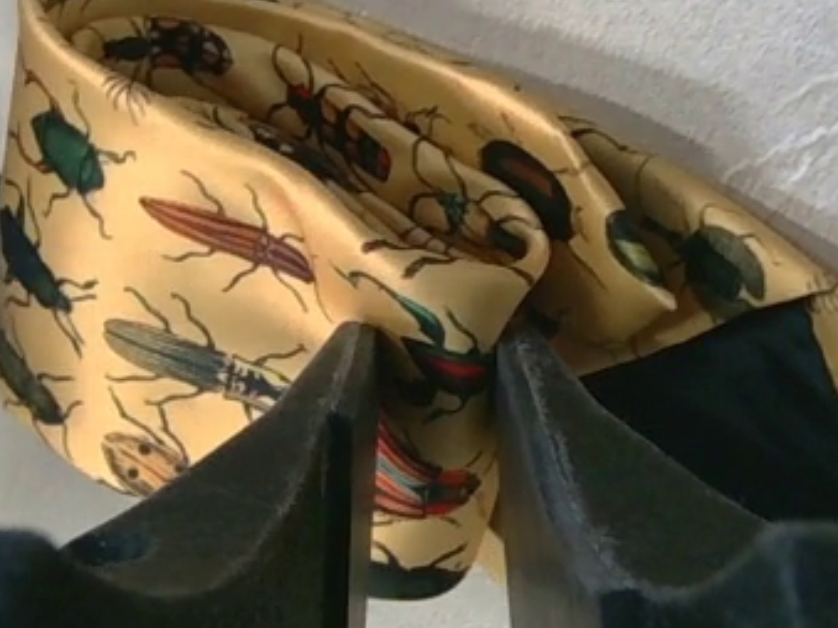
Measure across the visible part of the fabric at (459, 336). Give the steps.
Real size ≈ 6.6 cm
Edges: (373, 555), (550, 109)
Apparent size = √((550 − 373)² + (555 − 109)²) = 480 px
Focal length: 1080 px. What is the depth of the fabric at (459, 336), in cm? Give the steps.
Distance from the camera = focal length × real size ÷ apparent size = 1080 × 6.6 ÷ 480 = 14.8 cm
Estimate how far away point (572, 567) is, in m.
0.068
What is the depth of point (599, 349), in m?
0.138
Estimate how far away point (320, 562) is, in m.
0.084
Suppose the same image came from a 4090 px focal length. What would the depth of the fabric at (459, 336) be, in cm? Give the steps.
Distance from the camera = focal length × real size ÷ apparent size = 4090 × 6.6 ÷ 480 = 56.2 cm
